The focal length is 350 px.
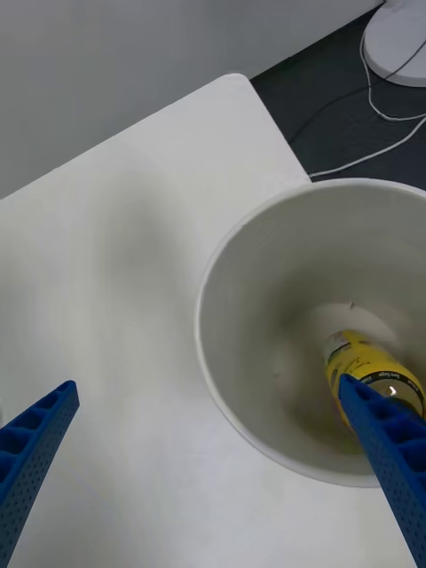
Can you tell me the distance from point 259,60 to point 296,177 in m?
1.36

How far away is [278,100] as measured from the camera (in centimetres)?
164.0

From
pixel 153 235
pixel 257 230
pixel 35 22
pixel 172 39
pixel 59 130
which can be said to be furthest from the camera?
pixel 59 130

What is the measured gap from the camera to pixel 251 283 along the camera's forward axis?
33.7 centimetres

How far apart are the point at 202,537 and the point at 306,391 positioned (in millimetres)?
215

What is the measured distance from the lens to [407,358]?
15.59 inches

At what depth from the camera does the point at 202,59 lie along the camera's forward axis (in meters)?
1.48

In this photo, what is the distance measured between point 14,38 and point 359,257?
1.44 meters

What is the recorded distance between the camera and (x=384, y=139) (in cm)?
137.7

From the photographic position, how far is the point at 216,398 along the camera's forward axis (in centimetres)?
23.6

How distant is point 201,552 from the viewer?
40.8 cm

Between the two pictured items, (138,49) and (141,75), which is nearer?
(138,49)

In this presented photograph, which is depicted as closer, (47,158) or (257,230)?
(257,230)

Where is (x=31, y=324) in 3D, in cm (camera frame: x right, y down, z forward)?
(-31.3, 6.6, 61.1)

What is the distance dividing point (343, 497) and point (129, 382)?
0.31 metres

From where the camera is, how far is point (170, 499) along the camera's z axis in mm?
440

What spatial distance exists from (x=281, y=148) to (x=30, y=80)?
121.7 cm

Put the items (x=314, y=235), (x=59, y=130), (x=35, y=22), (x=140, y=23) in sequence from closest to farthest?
(x=314, y=235) < (x=35, y=22) < (x=140, y=23) < (x=59, y=130)

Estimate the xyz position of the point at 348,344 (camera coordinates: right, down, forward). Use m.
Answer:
(0.140, 0.058, 0.351)

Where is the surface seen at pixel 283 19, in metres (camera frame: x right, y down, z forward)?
(0.318, -1.141, 1.470)

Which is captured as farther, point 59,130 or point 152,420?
point 59,130

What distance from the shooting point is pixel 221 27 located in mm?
1396

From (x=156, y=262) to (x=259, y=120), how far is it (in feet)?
1.03
